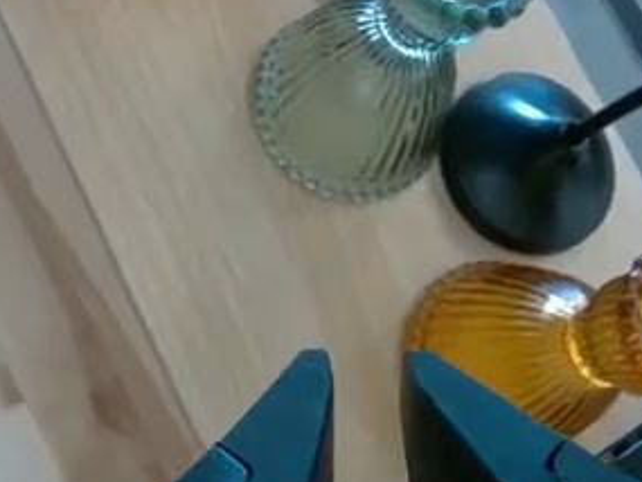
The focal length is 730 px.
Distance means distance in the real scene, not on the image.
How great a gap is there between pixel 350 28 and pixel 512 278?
0.091m

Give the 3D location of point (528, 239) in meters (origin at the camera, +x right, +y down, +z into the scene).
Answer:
(0.072, 0.000, 0.256)

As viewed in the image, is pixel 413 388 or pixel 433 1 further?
pixel 433 1

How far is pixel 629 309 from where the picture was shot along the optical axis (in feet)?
0.535

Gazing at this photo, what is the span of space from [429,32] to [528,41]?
0.114m

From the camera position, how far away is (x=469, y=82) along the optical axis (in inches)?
10.74

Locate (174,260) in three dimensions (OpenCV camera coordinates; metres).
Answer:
(-0.045, 0.006, 0.227)

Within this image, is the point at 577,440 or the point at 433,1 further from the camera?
the point at 577,440

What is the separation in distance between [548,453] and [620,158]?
236mm

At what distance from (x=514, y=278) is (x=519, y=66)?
0.310ft

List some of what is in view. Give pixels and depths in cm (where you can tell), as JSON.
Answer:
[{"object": "pale green glass holder", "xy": [384, 70]}, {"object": "wooden shelf", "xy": [147, 125], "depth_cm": 23.5}, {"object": "amber glass holder", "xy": [586, 343]}]

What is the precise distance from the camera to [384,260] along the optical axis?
0.808 feet

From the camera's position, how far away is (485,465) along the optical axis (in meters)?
0.072

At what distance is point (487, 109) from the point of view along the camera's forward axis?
258 mm

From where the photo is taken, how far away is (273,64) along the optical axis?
24.1cm

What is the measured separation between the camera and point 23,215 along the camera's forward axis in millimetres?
357

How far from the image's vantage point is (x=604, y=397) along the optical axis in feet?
0.690

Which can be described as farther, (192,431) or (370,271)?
(370,271)
